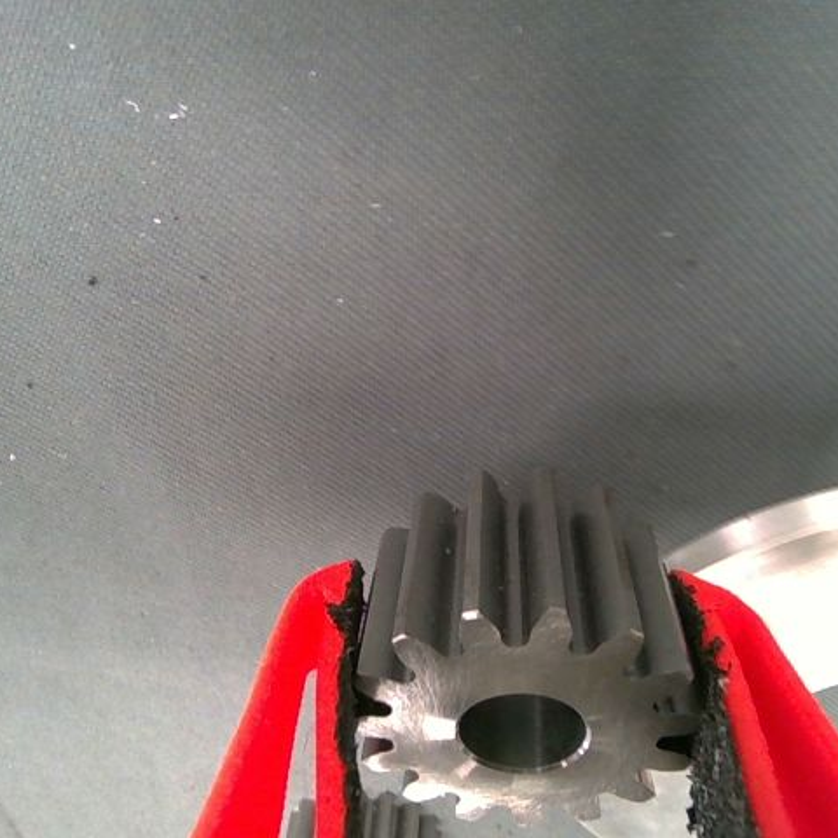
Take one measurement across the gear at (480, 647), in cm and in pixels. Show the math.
Real size ≈ 3.7 cm
Edges: (361, 651), (682, 642)
Apparent size = √((682 − 361)² + (651 − 642)²) = 321 px
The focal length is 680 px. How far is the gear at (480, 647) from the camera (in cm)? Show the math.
Depth = focal length × real size ÷ apparent size = 680 × 3.7 ÷ 321 = 7.8 cm
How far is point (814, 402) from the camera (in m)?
0.106
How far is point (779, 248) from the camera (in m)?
0.093
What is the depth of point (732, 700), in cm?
7.1
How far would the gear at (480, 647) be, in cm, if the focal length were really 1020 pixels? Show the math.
Depth = focal length × real size ÷ apparent size = 1020 × 3.7 ÷ 321 = 11.8 cm
